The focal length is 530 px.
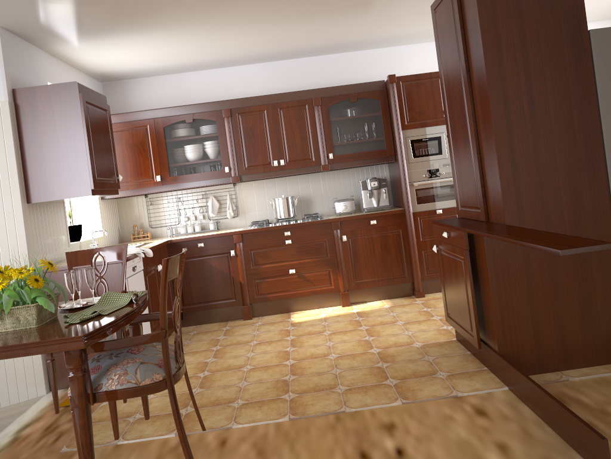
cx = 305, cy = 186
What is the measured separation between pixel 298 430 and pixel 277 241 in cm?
243

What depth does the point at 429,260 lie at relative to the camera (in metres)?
4.86

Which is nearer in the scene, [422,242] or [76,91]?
[76,91]

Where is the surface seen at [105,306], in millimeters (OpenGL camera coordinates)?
(-782, -467, -2060)

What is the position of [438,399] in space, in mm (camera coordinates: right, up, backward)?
(664, -1056, -2627)

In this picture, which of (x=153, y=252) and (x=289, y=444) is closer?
(x=289, y=444)

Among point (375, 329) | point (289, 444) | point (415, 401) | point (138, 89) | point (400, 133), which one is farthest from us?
point (138, 89)

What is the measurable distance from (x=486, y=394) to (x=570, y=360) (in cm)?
52

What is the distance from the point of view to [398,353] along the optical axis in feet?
11.0

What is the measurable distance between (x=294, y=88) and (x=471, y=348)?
319 cm

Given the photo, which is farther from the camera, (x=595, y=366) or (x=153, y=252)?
(x=153, y=252)

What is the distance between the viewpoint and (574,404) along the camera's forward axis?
94.0 inches

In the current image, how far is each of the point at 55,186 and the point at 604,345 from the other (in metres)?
3.45

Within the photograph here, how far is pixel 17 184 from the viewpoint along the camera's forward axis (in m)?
3.47

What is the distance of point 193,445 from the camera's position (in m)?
2.48

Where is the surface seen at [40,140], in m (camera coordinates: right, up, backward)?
(-1.79, 0.32, -3.56)

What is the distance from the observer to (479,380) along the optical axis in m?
2.77

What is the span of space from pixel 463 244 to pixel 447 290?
55 centimetres

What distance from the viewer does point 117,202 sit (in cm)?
536

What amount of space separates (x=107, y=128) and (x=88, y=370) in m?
2.60

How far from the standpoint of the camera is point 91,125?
12.1 ft

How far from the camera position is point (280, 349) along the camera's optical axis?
3758 millimetres

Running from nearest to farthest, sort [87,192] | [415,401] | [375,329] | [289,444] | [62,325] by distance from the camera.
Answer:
[62,325], [289,444], [415,401], [87,192], [375,329]
